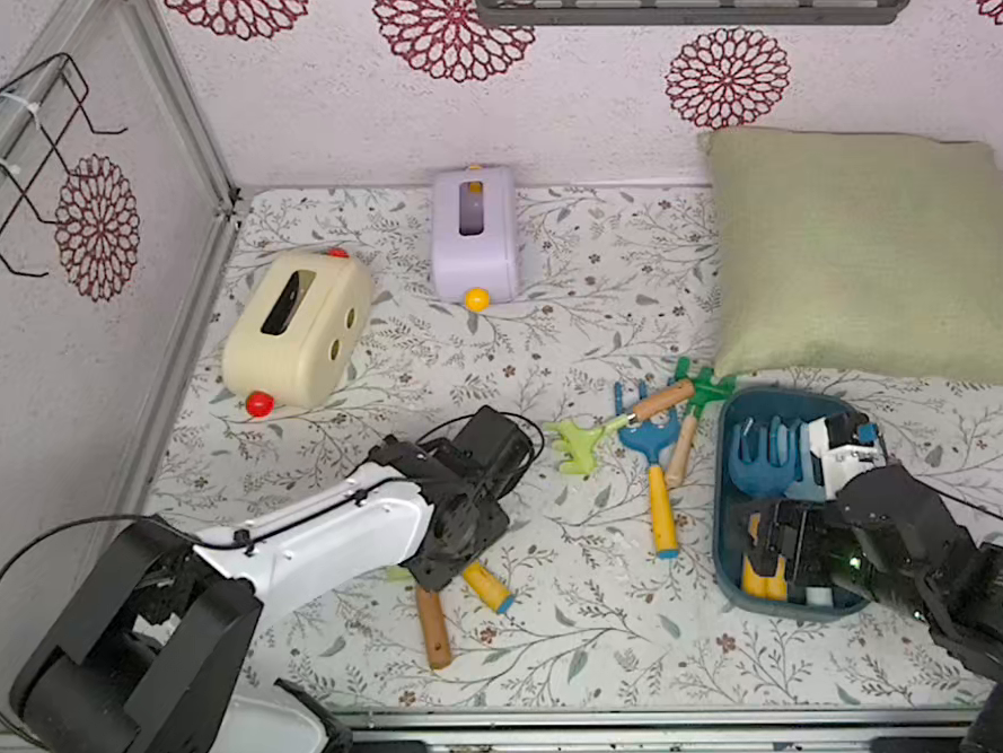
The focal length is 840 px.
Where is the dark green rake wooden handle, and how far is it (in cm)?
(707, 388), 101.8 cm
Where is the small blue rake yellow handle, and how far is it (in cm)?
(654, 437), 98.2 cm
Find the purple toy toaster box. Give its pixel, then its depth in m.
(475, 247), 1.050 m
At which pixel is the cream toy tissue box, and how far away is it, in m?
(297, 323), 0.970 m
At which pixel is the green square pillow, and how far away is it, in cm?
(859, 255), 99.6 cm
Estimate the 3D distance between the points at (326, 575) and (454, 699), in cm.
34.9
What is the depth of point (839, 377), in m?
1.041
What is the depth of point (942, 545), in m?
0.590
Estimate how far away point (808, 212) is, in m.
1.044
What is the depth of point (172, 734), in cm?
42.8
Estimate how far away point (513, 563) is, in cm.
89.2
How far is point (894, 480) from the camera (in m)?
0.607
